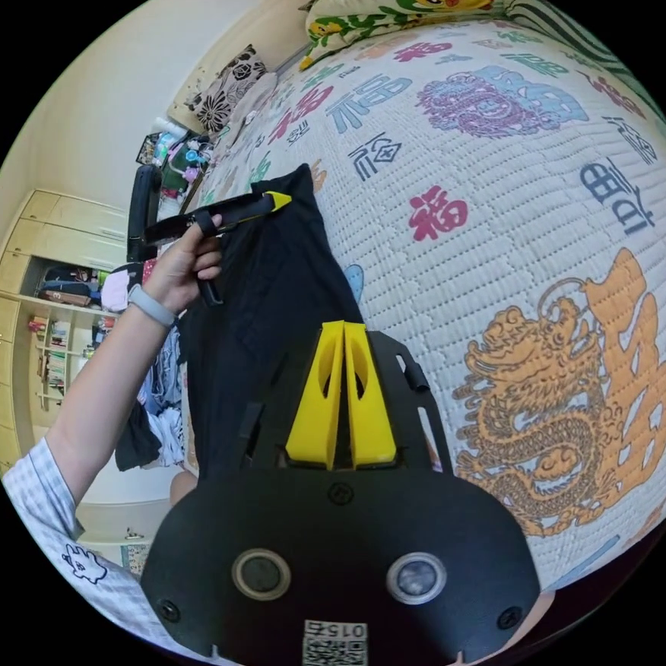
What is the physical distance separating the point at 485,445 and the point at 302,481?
113 mm

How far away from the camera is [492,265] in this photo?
0.342ft

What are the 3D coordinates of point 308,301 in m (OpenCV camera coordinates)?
(-0.025, -0.031, 0.208)

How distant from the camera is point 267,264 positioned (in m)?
0.256

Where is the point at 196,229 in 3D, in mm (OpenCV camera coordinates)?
(-155, -115, 196)

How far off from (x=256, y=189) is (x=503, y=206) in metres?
0.333

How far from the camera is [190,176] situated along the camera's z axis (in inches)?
46.30

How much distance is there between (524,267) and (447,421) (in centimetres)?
10.6

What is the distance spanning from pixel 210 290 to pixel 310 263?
0.139 metres

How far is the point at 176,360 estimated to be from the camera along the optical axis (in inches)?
23.56

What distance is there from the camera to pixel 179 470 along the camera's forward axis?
1.610ft

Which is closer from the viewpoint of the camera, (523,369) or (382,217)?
(523,369)

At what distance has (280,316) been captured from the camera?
0.233m

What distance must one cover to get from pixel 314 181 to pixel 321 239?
10.0 cm

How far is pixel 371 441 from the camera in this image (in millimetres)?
62

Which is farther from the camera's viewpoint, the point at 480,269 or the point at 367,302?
the point at 367,302

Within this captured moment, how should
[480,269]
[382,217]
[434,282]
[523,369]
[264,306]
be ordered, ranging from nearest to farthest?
[523,369], [480,269], [434,282], [382,217], [264,306]

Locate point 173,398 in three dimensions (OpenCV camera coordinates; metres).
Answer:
(-0.515, 0.211, 0.562)

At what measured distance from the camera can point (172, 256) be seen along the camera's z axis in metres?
0.197

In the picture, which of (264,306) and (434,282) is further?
(264,306)

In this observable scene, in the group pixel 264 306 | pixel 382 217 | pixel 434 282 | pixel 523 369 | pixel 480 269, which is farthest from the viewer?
pixel 264 306

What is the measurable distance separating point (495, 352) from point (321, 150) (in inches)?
12.31

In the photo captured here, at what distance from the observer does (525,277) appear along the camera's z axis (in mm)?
90
